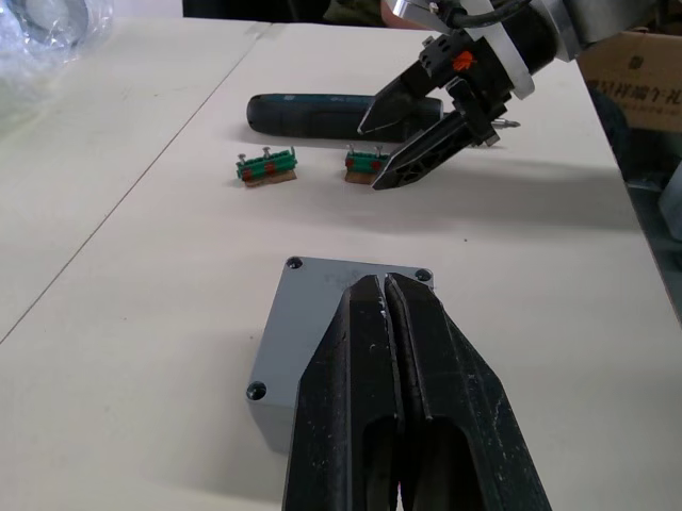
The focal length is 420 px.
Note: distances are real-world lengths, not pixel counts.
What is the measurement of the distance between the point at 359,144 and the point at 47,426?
289 millimetres

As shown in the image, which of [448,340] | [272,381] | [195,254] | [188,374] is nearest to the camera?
[448,340]

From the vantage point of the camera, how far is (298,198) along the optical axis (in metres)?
0.32

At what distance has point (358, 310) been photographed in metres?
0.07

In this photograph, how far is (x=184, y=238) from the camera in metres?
0.29

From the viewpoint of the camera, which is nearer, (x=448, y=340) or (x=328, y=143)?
(x=448, y=340)

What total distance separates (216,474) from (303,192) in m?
0.20

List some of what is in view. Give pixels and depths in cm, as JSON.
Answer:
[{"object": "lid", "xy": [304, 326], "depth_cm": 18.2}]

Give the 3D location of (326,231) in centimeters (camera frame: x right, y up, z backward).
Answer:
(-1.3, 1.8, -29.5)

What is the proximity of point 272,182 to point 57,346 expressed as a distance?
0.591 ft

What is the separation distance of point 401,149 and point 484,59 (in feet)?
0.26

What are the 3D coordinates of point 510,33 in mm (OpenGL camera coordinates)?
(102, 136, -251)

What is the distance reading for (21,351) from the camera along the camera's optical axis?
0.765ft

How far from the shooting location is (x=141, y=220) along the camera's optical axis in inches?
11.98

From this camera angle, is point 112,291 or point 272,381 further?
point 112,291

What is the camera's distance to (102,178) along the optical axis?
336mm

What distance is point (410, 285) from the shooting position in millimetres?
82

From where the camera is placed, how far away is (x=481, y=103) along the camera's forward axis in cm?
26.9
